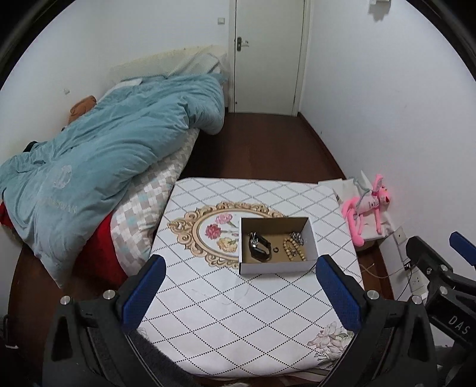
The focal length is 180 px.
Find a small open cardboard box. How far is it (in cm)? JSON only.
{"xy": [276, 265], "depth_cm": 37.2}
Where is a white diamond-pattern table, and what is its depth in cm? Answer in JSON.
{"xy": [208, 297], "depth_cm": 36.7}
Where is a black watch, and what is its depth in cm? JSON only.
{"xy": [259, 250], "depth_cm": 41.6}
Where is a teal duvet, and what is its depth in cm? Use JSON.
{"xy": [98, 154], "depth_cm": 41.7}
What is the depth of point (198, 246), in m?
0.46
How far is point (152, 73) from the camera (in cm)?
162.1
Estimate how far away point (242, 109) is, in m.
2.21
